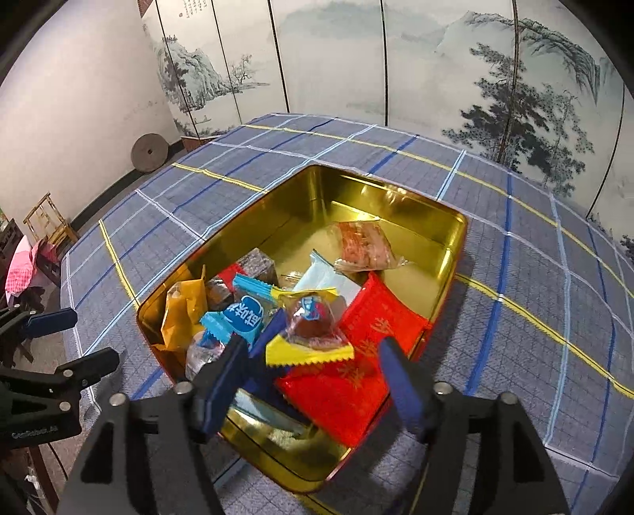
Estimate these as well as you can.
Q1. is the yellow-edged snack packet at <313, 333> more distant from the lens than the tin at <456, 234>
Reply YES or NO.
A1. NO

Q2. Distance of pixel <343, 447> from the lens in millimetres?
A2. 126mm

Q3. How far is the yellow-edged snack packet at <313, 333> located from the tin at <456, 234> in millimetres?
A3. 160mm

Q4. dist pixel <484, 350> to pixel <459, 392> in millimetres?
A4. 120mm

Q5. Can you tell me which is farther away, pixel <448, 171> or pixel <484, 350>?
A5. Pixel <448, 171>

